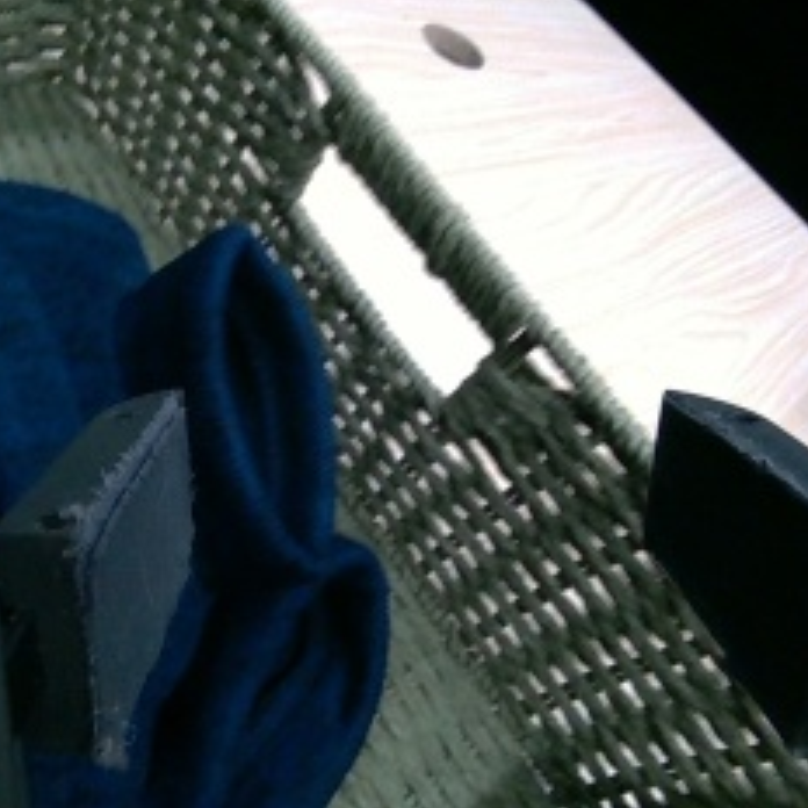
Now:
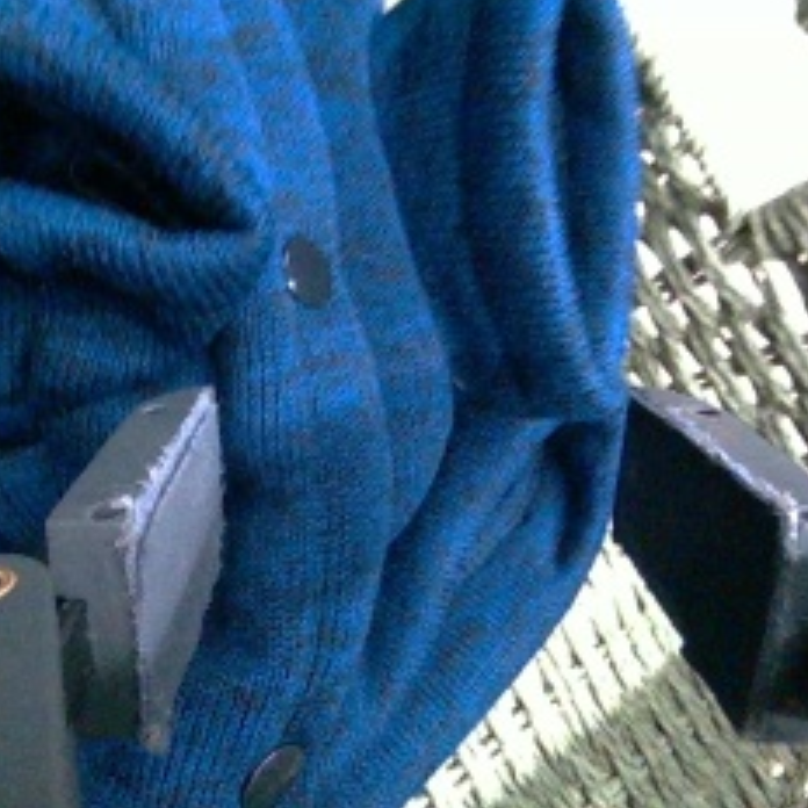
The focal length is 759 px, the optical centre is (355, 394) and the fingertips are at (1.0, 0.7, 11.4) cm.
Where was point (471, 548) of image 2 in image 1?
[252, 713]
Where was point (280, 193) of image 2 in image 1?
[27, 439]
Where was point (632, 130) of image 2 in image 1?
[315, 360]
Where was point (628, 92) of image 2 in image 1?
[307, 335]
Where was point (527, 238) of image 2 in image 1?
[221, 453]
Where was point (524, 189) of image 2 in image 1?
[213, 419]
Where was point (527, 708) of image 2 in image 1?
out of view
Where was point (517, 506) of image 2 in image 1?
[307, 673]
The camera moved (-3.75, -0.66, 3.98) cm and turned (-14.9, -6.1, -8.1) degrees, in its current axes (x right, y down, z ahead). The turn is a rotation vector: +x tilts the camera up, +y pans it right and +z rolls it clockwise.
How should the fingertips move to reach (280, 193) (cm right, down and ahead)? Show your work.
Same point in image 1: (27, 439)
Lens distortion: small
Corrected for the turn = (27, 439) rotated by (14.9, 6.1, 8.1) degrees = (123, 201)
Disparity in x = 123 - 280 = -157 px
Pixels from centre = 123 - 355 = -232 px
Depth = (focal length × move right - pixels from centre × move ahead) / disparity = (759 × (-3.75) - (-232) × 3.98) / (-157) = (-2846.25 - (-923.36)) / (-157) = -1922.89 / (-157) = 12.2 cm
Right of the camera = (x - centre x) × depth / focal length = (280 - 355) × 12.2 / 759 = -1.2 cm
Down from the camera = (y - centre y) × depth / focal length = (193 - 394) × 12.2 / 759 = -3.2 cm
Offset = (right, down, depth) - fingertips = (-1.2, -3.2, 12.2) - (1.0, 0.7, 11.4) = (-2.2, -3.9, 0.8) cm
If I closed now, would that point be between the fingertips? no
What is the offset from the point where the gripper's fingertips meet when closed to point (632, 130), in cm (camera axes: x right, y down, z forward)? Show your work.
Same point in image 1: (315, 360)
Lens distortion: small
Corrected for the turn = (315, 360) rotated by (14.9, 6.1, 8.1) degrees = (416, 156)
Disparity in x = 416 - 632 = -216 px
Pixels from centre = 416 - 355 = 61 px
Depth = (focal length × move right - pixels from centre × move ahead) / disparity = (759 × (-3.75) - 61 × 3.98) / (-216) = (-2846.25 - 242.78) / (-216) = -3089.03 / (-216) = 14.3 cm
Right of the camera = (x - centre x) × depth / focal length = (632 - 355) × 14.3 / 759 = 5.2 cm
Down from the camera = (y - centre y) × depth / focal length = (130 - 394) × 14.3 / 759 = -5.0 cm
Offset = (right, down, depth) - fingertips = (5.2, -5.0, 14.3) - (1.0, 0.7, 11.4) = (4.2, -5.7, 2.9) cm
If I closed now, would that point be between the fingertips? no
